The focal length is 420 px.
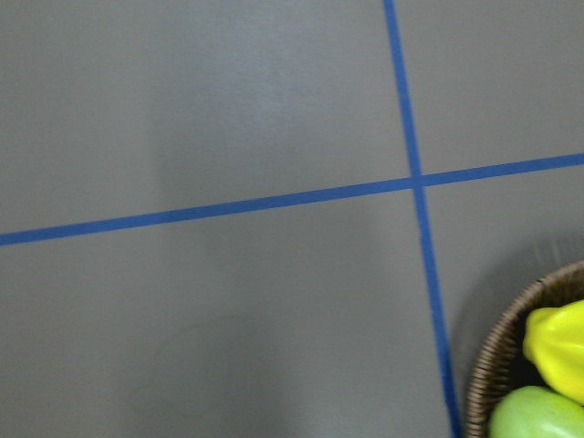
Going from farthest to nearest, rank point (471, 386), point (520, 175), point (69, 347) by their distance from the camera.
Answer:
point (520, 175) > point (69, 347) > point (471, 386)

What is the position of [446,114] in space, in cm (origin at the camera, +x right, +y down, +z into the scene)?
(13.5, -9.0, 36.7)

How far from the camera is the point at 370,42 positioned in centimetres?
37.7

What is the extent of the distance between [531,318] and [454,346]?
0.231 feet

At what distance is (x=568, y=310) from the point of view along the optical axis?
28.2 centimetres

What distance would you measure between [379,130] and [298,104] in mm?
73

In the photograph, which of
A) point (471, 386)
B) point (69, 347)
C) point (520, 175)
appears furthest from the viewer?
point (520, 175)

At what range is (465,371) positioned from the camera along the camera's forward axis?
335 mm

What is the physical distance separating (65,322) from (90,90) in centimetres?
19.7

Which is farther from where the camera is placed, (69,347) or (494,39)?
(494,39)

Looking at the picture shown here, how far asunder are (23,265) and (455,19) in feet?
1.413

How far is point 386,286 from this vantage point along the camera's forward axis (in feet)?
1.131

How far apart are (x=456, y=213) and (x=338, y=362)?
0.517ft

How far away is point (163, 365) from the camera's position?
33.3cm

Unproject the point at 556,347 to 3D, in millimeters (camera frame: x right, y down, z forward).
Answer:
(169, 83, 268)

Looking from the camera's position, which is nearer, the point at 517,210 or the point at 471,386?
the point at 471,386

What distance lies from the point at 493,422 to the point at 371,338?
0.327 ft

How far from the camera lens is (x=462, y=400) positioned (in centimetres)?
33.2

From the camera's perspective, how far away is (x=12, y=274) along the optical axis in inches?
13.48

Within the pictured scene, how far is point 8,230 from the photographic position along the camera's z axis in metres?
0.348

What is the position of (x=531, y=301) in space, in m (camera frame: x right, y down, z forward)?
(0.178, 0.063, 0.312)

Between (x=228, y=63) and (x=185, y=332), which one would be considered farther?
(x=228, y=63)

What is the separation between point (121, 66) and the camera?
0.370m
